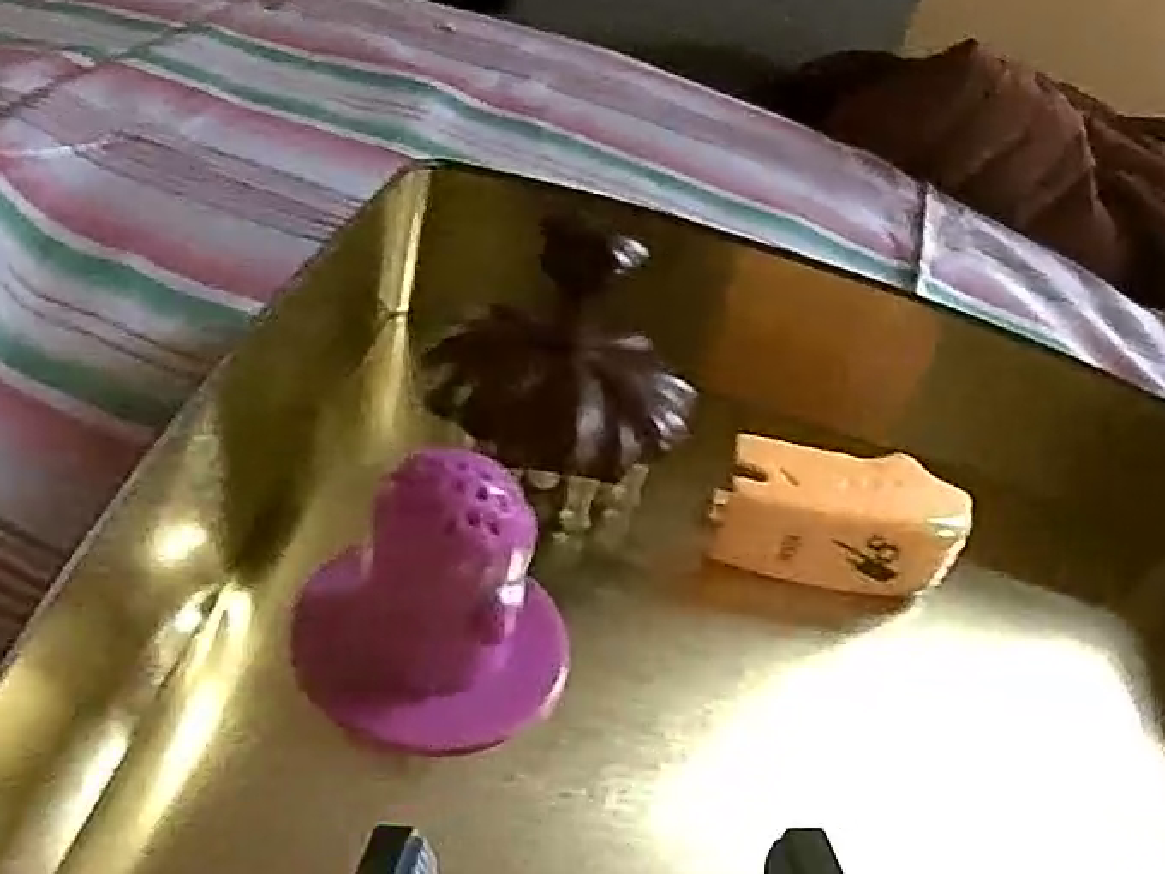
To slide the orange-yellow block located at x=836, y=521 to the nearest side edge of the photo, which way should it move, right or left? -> Right.
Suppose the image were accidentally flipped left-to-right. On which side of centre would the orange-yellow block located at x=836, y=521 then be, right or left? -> Left.
